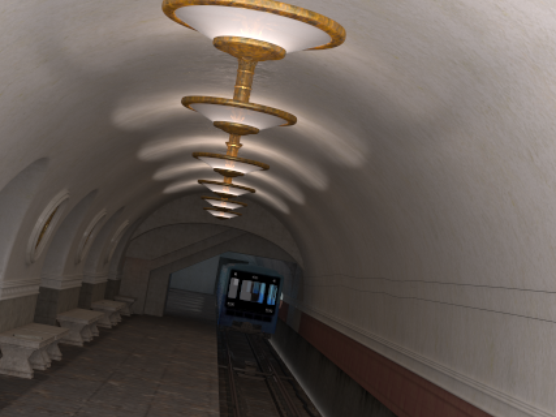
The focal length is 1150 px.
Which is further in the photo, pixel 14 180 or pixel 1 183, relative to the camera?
pixel 14 180

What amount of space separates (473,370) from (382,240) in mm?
5461

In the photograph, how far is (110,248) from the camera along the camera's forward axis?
28.4 m

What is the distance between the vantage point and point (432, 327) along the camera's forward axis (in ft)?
47.1

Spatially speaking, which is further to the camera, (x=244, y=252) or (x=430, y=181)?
(x=244, y=252)

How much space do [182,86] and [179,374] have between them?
7.16 metres

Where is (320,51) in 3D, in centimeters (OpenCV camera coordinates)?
(38, -139, 1034)

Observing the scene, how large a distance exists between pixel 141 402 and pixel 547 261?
7.25 m

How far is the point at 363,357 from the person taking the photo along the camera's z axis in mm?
20136

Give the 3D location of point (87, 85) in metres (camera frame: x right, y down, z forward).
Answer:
(-1.91, -1.24, 11.63)

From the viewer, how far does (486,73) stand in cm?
800

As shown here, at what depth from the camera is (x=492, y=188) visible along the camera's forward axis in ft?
32.5

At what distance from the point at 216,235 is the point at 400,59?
26582mm

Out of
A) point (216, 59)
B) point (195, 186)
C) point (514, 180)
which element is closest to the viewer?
point (514, 180)

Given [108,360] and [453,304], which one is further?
[108,360]

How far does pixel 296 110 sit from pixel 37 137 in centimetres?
330

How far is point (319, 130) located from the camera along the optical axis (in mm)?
14817

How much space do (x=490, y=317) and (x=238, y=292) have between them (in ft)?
104

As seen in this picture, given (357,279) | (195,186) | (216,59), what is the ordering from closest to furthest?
1. (216,59)
2. (357,279)
3. (195,186)

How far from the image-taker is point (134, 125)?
15.8m

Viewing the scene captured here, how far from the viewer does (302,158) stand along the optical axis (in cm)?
1829

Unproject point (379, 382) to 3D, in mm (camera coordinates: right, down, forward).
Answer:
(1583, 2713, 17978)

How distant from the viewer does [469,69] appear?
8226 mm
